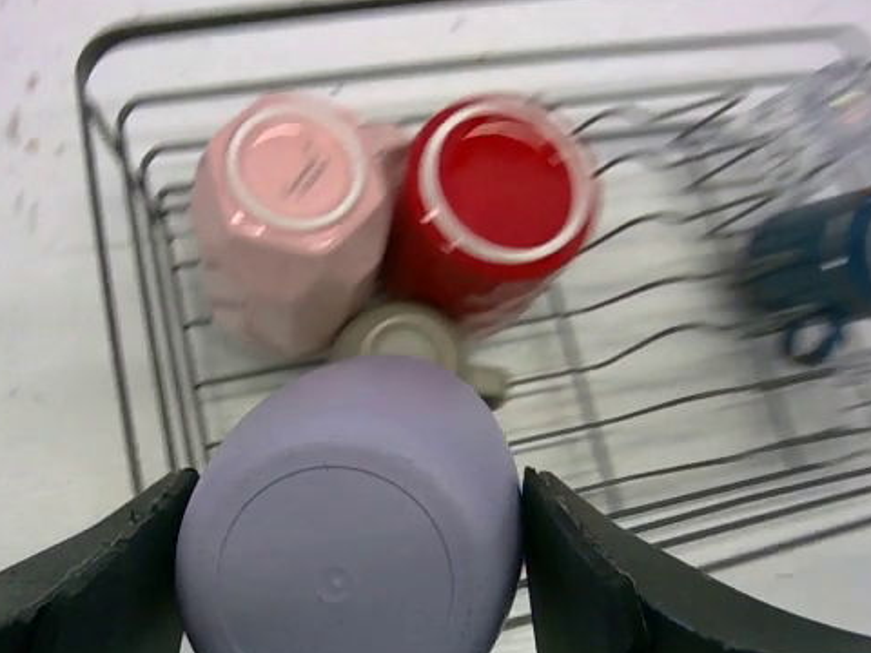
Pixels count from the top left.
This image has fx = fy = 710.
1. width of the shiny red mug at (499,194)? No need to be exact. Tell me briefly.
Just about 8 centimetres.
2. Now determine: the small olive-beige cup at (403,336) or the lavender tumbler at (347,572), which is farther from the camera? Tell me briefly.
The small olive-beige cup lies farther out.
3. Say how far the blurred dark blue cup at (841,263) is from the shiny red mug at (499,194). No need to be exact. Tell me briefly.
About 18 centimetres, straight-line.
